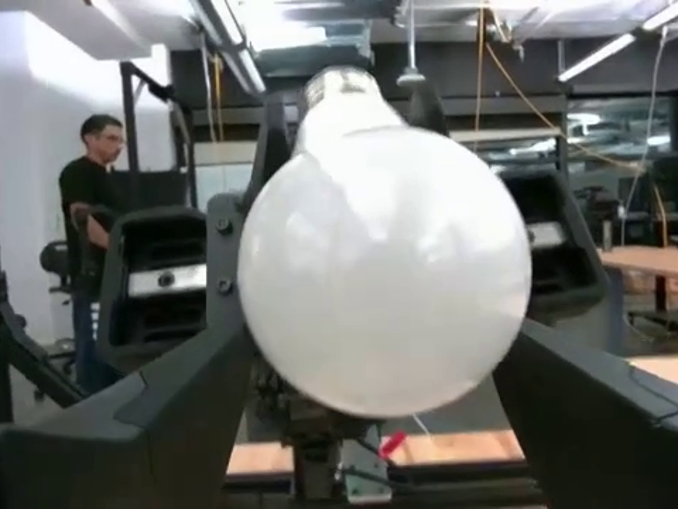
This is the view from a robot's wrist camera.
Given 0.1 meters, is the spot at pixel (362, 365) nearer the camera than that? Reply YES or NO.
YES.
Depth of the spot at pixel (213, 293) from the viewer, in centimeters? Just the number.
15.6
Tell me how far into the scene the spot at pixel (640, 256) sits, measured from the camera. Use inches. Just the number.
113.3
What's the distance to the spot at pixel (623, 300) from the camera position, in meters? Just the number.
3.429
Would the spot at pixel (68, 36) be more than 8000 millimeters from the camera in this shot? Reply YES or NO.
NO.
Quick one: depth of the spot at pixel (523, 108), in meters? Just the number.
4.050
